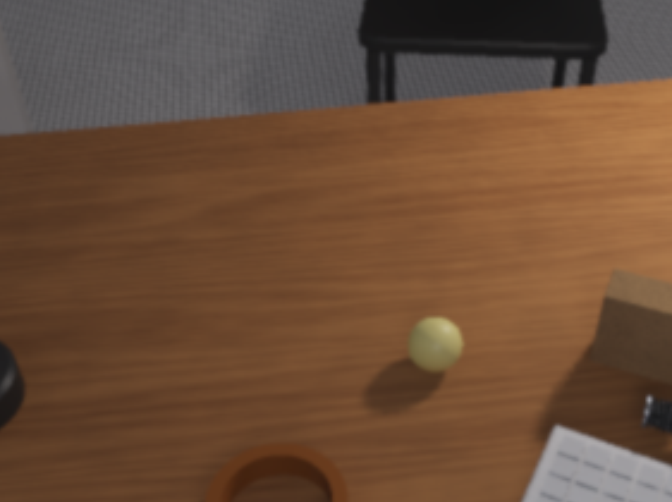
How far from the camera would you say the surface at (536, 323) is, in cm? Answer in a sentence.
It's 77.3 centimetres away.
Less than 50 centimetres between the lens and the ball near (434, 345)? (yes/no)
no
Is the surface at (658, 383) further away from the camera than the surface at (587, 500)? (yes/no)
yes
